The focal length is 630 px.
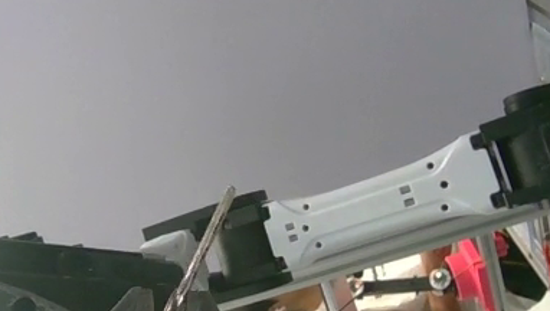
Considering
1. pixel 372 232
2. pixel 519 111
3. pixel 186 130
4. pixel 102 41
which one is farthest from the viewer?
pixel 186 130

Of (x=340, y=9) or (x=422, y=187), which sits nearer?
(x=422, y=187)

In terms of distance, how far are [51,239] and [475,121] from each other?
61.2cm

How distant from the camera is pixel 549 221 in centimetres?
96.3

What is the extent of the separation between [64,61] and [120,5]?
10.3 cm

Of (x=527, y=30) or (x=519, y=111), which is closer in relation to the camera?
(x=519, y=111)

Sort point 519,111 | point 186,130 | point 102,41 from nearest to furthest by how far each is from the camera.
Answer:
point 519,111 → point 102,41 → point 186,130

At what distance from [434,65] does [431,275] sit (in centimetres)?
88.2

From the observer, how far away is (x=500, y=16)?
77.3 cm

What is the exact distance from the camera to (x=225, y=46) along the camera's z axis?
769 mm

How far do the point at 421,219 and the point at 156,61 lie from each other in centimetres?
40.5

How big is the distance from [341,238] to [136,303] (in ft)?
1.374

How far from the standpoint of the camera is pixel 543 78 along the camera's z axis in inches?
31.15

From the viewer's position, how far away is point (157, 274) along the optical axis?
0.812ft

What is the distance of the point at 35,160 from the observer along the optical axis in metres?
0.830

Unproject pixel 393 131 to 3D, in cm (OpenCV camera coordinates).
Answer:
(14.9, -2.9, 83.5)

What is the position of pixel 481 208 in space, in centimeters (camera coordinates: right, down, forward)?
(15.5, 4.1, 49.6)

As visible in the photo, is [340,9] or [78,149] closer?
[340,9]

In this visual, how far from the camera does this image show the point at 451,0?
0.760 metres

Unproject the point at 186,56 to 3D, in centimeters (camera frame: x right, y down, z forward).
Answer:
(-11.1, -12.0, 77.1)

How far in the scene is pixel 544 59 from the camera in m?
0.768

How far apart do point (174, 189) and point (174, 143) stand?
0.233 feet

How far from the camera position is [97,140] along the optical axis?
82.0cm
